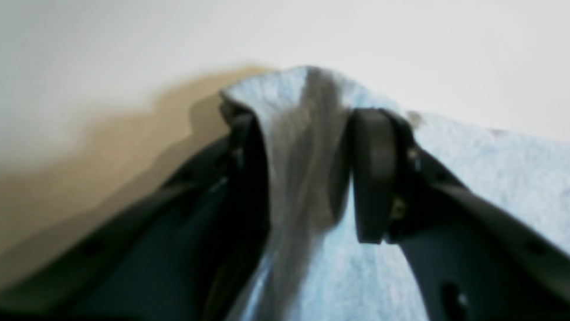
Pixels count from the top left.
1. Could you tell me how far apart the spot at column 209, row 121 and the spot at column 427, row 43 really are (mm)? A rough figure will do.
123
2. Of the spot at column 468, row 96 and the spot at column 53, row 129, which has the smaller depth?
spot at column 53, row 129
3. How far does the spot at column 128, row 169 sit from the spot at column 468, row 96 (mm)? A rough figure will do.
170
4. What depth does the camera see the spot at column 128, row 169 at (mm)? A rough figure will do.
116
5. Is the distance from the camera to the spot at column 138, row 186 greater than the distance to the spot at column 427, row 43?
No
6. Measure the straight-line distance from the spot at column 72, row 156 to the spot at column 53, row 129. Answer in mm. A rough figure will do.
11
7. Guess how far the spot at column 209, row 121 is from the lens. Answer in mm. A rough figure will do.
126
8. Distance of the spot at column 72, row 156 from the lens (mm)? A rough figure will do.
113
